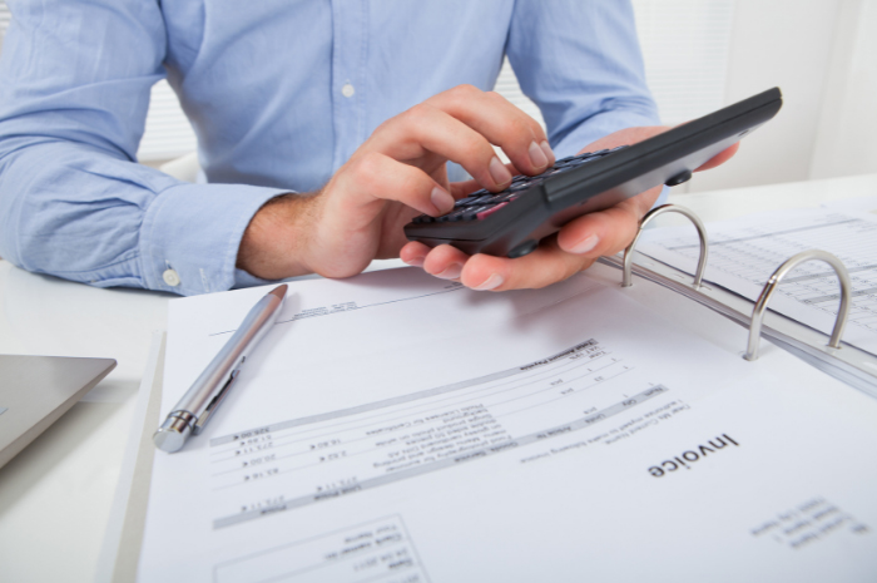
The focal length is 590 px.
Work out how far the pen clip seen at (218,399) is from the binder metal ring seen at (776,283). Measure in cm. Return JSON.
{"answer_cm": 26}

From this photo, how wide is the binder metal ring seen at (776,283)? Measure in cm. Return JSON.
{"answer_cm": 5}

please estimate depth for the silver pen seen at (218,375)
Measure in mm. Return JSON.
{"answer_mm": 269}

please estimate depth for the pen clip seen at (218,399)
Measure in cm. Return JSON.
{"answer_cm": 27}

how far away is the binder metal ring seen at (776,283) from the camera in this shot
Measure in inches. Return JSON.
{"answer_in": 11}

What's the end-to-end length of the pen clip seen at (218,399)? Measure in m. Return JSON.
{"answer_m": 0.04}

